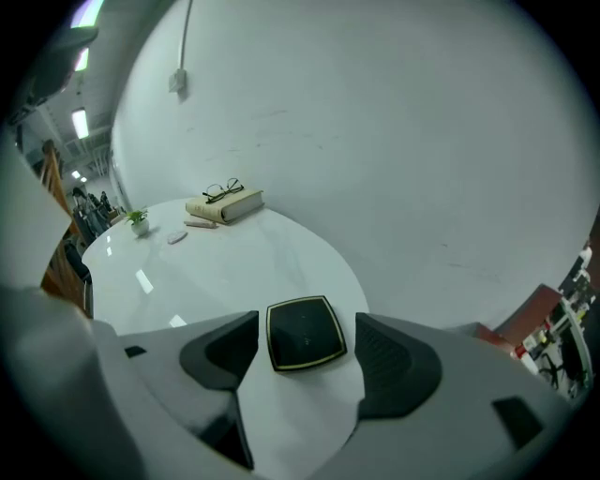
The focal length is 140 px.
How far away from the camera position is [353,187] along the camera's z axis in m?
0.321

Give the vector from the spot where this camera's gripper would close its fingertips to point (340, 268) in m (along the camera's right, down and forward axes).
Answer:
(0.067, -0.015, 0.102)

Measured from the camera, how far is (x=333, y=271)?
204 millimetres

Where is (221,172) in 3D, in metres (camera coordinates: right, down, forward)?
(-0.305, -0.272, 0.471)

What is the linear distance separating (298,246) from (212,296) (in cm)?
16.0

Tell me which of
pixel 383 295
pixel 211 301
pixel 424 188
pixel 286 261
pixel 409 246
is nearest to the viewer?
pixel 211 301

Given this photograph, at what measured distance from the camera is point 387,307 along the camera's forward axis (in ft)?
1.286

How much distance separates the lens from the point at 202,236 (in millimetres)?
288

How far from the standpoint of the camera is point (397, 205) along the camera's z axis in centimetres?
29.2

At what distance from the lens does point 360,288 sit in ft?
0.581

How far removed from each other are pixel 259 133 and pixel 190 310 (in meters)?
0.460

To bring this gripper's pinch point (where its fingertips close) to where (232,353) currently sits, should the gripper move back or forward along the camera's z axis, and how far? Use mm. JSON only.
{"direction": "back", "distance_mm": 47}

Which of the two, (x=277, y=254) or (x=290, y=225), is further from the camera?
(x=290, y=225)

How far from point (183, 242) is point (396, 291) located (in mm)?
578

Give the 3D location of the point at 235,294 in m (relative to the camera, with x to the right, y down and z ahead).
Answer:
(-0.085, 0.067, 0.170)

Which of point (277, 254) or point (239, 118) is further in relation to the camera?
point (239, 118)

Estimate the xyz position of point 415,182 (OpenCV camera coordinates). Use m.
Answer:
(0.262, -0.140, 0.257)

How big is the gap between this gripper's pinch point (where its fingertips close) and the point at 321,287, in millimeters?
82

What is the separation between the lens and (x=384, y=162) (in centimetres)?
27.2

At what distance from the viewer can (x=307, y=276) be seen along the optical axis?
198 millimetres

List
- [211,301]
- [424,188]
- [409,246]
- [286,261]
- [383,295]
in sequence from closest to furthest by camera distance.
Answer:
1. [211,301]
2. [286,261]
3. [424,188]
4. [409,246]
5. [383,295]

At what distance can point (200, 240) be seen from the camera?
27.6 cm

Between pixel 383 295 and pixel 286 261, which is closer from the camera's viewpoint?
pixel 286 261

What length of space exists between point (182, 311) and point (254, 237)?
183 millimetres

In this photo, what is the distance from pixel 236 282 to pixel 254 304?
48mm

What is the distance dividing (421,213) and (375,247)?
0.144 metres

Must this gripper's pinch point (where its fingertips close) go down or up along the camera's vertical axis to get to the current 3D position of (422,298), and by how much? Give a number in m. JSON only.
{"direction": "down", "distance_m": 0.112}
